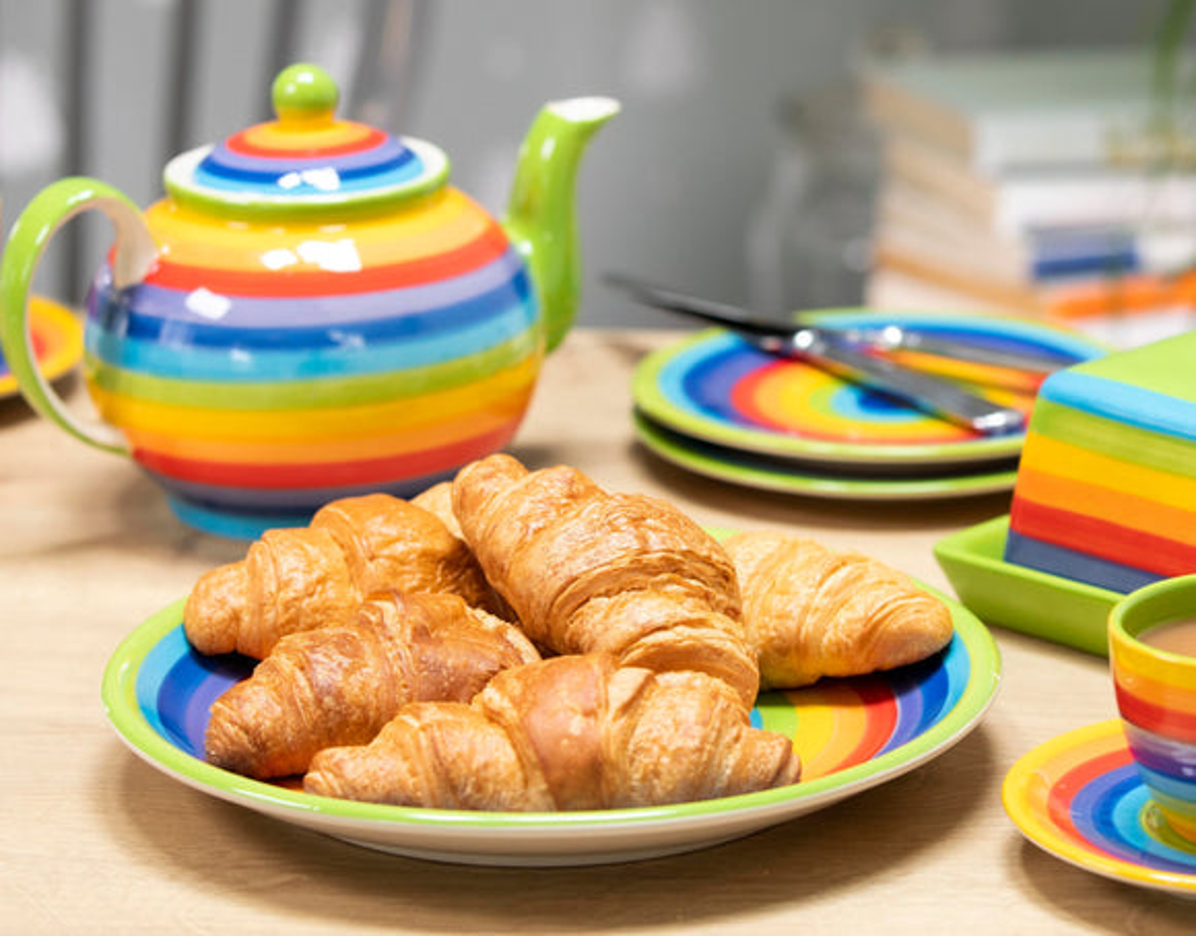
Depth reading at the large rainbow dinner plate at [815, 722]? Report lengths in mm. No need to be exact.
854
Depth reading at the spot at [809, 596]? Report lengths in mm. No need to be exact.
876
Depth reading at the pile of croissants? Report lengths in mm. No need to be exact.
853
